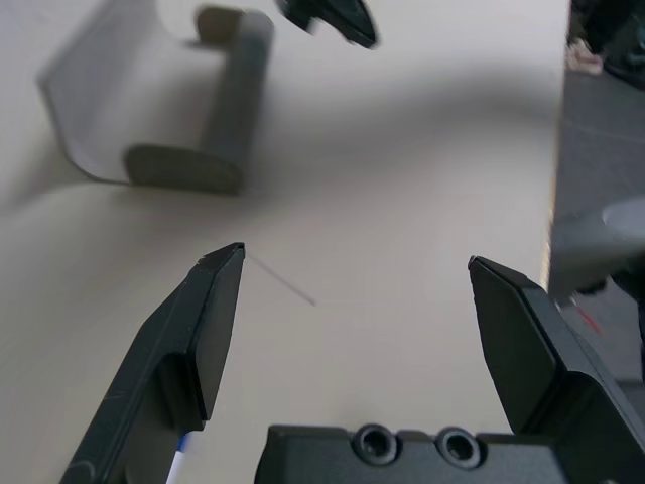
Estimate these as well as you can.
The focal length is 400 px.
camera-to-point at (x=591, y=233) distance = 15.8 inches
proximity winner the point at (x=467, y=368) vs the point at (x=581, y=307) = The point at (x=467, y=368)
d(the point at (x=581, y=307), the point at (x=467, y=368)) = 41.7 inches
